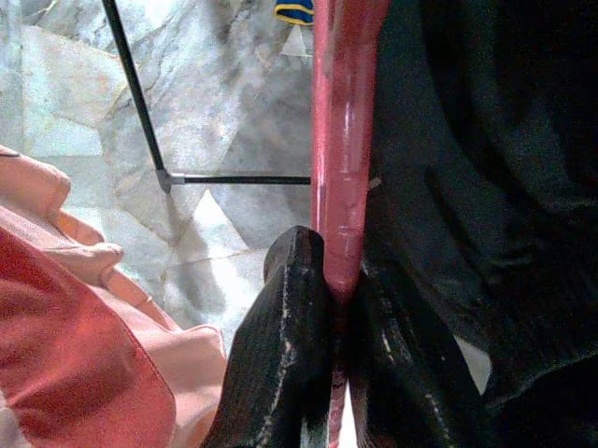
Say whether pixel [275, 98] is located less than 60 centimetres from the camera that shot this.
no
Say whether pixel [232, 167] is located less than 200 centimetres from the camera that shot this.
yes
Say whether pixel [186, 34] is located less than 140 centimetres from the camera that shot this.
yes
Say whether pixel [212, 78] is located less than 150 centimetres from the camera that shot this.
yes
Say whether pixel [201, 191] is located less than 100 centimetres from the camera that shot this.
yes
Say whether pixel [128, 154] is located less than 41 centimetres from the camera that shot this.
no
